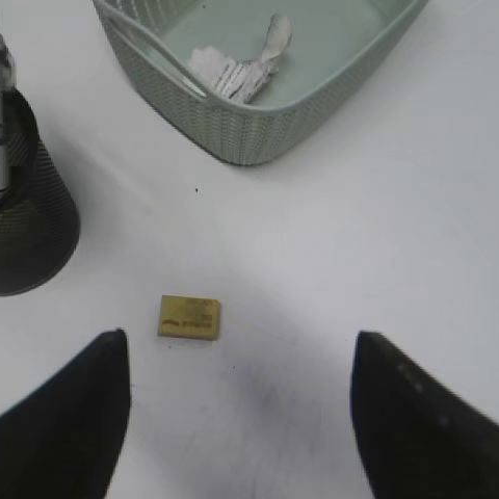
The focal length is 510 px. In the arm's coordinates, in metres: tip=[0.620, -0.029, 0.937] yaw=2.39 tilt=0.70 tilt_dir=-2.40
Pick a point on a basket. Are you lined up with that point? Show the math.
Basket: at (250, 125)
Spot straight below the gripper: (214, 393)
Gap right in the picture ~ 0.012 m
Gap up in the picture ~ 0.126 m
Picture right, in the arm's axes = (cos(yaw), sin(yaw)) = (cos(2.39), sin(2.39)) = (-0.731, 0.683)
Picture up, in the arm's axes = (-sin(yaw), cos(yaw)) = (-0.683, -0.731)
Move = gap right * picture right + gap up * picture up = 0.012 * (-0.731, 0.683) + 0.126 * (-0.683, -0.731) = (-0.095, -0.084) m
Target = tip + move = (0.620, -0.029) + (-0.095, -0.084) = (0.525, -0.113) m
Length of the move = sqrt((-0.095)**2 + (-0.084)**2) = 0.127 m
Lined up (within 0.02 m)? 0.127 >= 0.02, so no
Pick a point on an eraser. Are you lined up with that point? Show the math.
Eraser: at (189, 317)
Spot straight below the gripper: (214, 393)
Gap right in the picture ~ -0.016 m
Gap up in the picture ~ 0.040 m
Picture right, in the arm's axes = (cos(yaw), sin(yaw)) = (cos(2.39), sin(2.39)) = (-0.731, 0.683)
Picture up, in the arm's axes = (-sin(yaw), cos(yaw)) = (-0.683, -0.731)
Move = gap right * picture right + gap up * picture up = -0.016 * (-0.731, 0.683) + 0.040 * (-0.683, -0.731) = (-0.016, -0.040) m
Target = tip + move = (0.620, -0.029) + (-0.016, -0.040) = (0.604, -0.069) m
Length of the move = sqrt((-0.016)**2 + (-0.040)**2) = 0.043 m
Lined up (within 0.02 m)? 0.043 >= 0.02, so no
